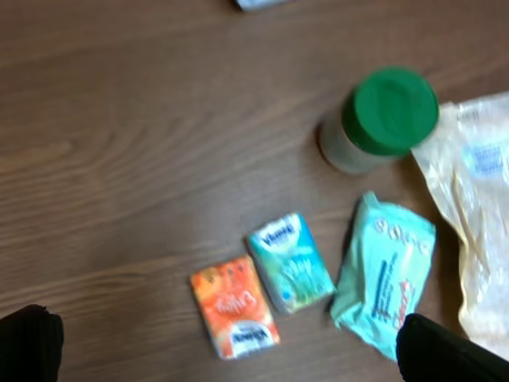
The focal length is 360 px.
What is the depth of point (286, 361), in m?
0.31
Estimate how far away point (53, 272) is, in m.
0.31
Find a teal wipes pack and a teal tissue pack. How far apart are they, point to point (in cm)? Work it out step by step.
Teal wipes pack: pixel (387, 260), depth ≈ 30.9 cm
Teal tissue pack: pixel (281, 244), depth ≈ 29.8 cm
Difference across the image ≈ 9.4 cm
Depth difference = 30.9 - 29.8 = 1.1 cm
Total distance = √(difference across the image² + depth difference²) = √(9.4² + 1.1²) = 9.5 cm
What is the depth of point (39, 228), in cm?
31.4
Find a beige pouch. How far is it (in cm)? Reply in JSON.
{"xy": [496, 162], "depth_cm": 32.1}
